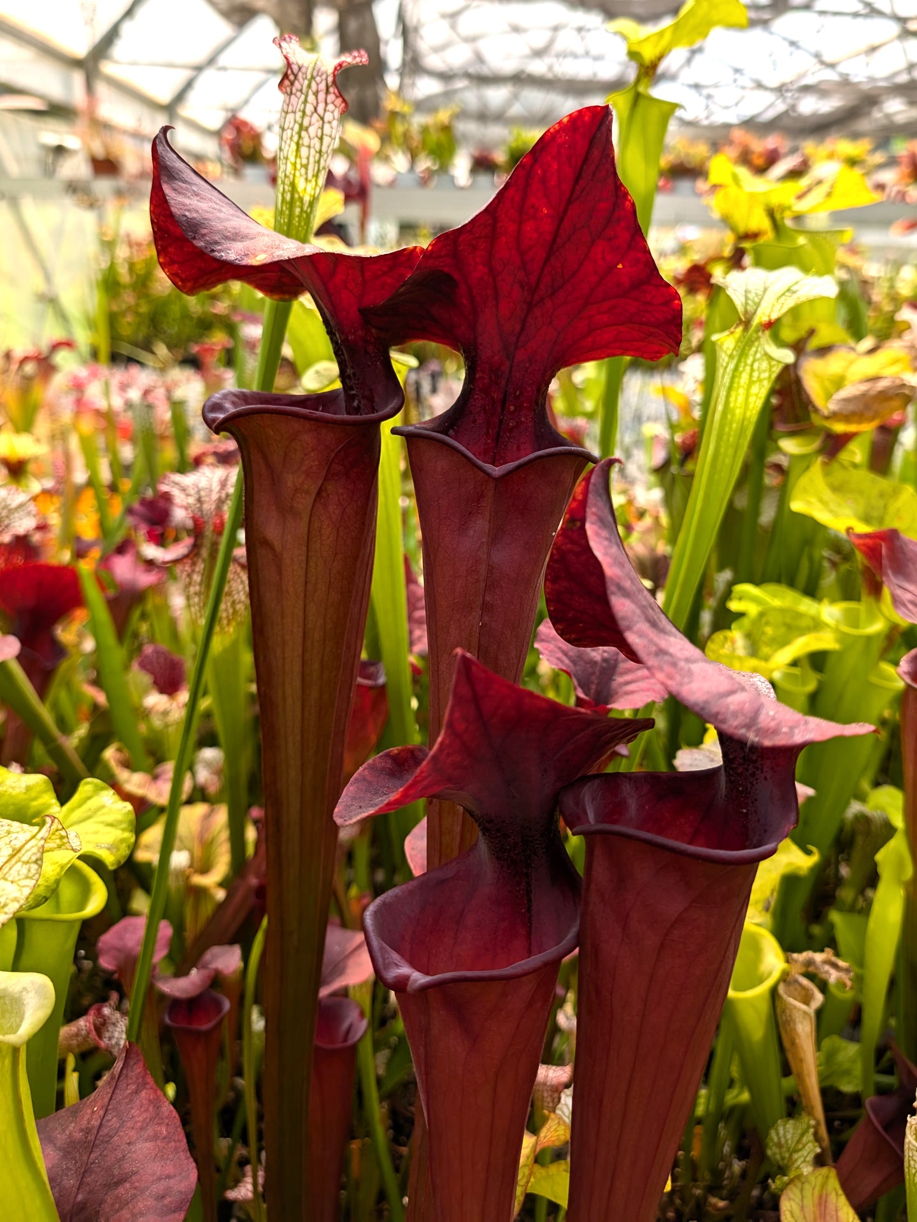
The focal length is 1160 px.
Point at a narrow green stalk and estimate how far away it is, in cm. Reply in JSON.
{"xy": [195, 686], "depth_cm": 63.1}
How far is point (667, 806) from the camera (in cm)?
49.5
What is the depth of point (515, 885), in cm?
49.2
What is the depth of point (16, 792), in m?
0.56
